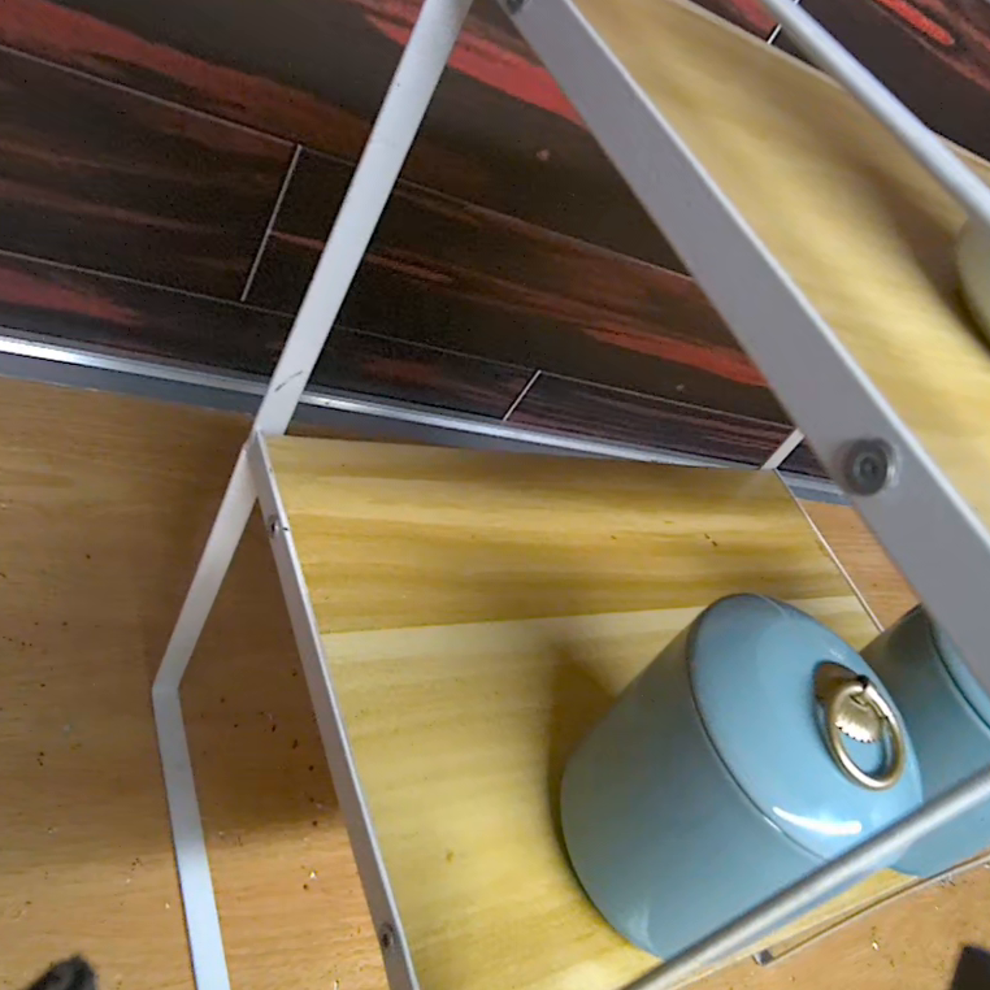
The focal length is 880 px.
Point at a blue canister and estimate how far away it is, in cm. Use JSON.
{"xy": [739, 767], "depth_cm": 20.8}
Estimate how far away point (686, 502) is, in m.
0.418
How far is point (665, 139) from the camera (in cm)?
15.7
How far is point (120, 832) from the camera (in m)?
0.360
